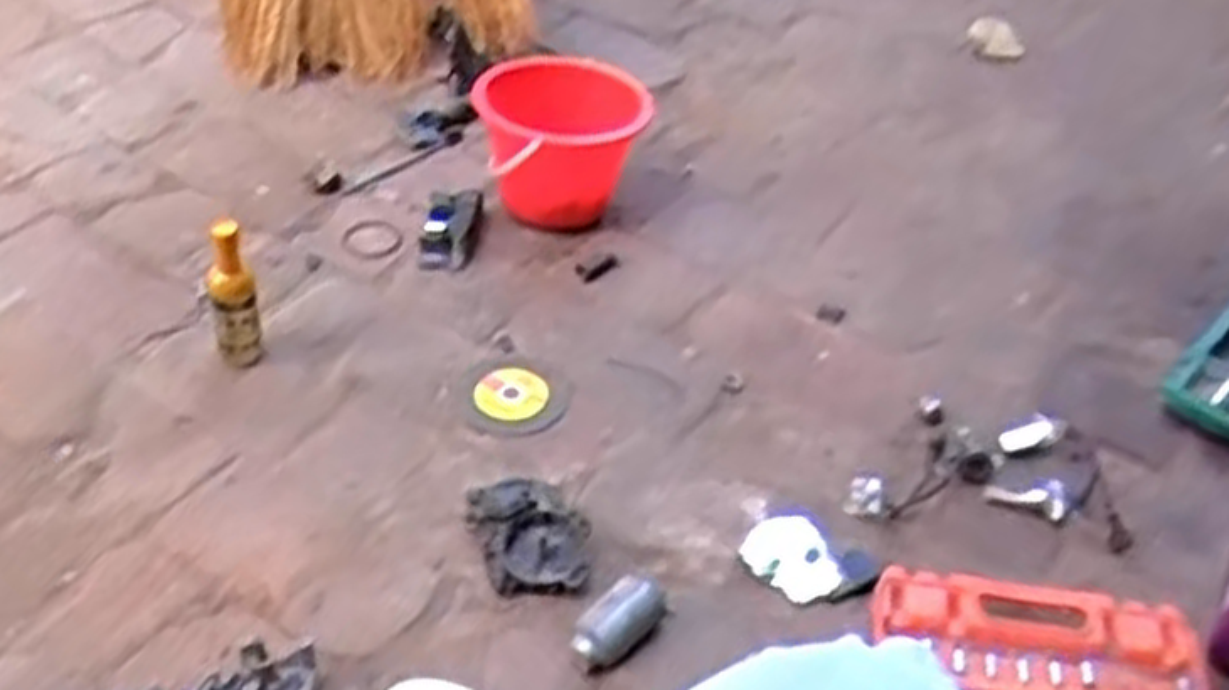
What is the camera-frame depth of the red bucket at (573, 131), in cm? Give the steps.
Opposite edges: (470, 102), (655, 104)
Actual span parallel to the image plane ~ 19.1 cm
Span in pixels = sqrt((655 - 470)**2 + (104 - 102)**2) = 185 px
Focal length ~ 1310 px
Distance from the camera = focal length * actual span / span in pixels = 1310 * 19.1 / 185 = 135.2 cm
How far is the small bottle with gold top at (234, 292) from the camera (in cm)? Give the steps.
Opposite edges: (220, 218), (245, 367)
Actual span parallel to the image plane ~ 13.2 cm
Span in pixels = sqrt((245 - 220)**2 + (367 - 218)**2) = 151 px
Distance from the camera = focal length * actual span / span in pixels = 1310 * 13.2 / 151 = 114.5 cm
